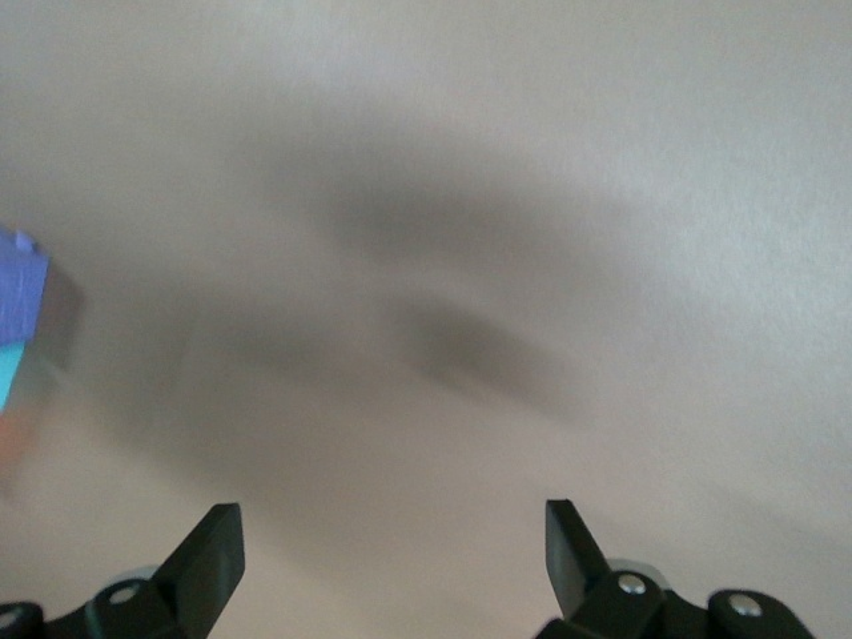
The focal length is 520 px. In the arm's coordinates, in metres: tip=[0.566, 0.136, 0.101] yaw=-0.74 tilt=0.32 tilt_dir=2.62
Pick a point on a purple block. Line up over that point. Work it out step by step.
Purple block: pixel (21, 262)
Spot straight below the gripper: (468, 403)
Error right in the picture ≈ -0.263 m
Error up in the picture ≈ 0.070 m
Picture right, in the arm's axes = (cos(yaw), sin(yaw)) = (cos(-0.74), sin(-0.74)) = (0.738, -0.674)
Picture up, in the arm's axes = (-sin(yaw), cos(yaw)) = (0.674, 0.738)
Move = error right × picture right + error up × picture up = -0.263 × (0.738, -0.674) + 0.070 × (0.674, 0.738) = (-0.147, 0.229) m
Goal = tip + move = (0.566, 0.136) + (-0.147, 0.229) = (0.419, 0.365) m
Distance to move = √((-0.147)² + 0.229²) = 0.272 m
Lined up before the move (within 0.02 m)? 0.272 ≥ 0.02, so no
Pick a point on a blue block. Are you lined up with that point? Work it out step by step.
Blue block: pixel (13, 352)
Spot straight below the gripper: (468, 403)
Error right in the picture ≈ -0.305 m
Error up in the picture ≈ 0.010 m
Picture right, in the arm's axes = (cos(yaw), sin(yaw)) = (cos(-0.74), sin(-0.74)) = (0.738, -0.674)
Picture up, in the arm's axes = (-sin(yaw), cos(yaw)) = (0.674, 0.738)
Move = error right × picture right + error up × picture up = -0.305 × (0.738, -0.674) + 0.010 × (0.674, 0.738) = (-0.218, 0.213) m
Goal = tip + move = (0.566, 0.136) + (-0.218, 0.213) = (0.348, 0.349) m
Distance to move = √((-0.218)² + 0.213²) = 0.305 m
Lined up (within 0.02 m)? 0.305 ≥ 0.02, so no
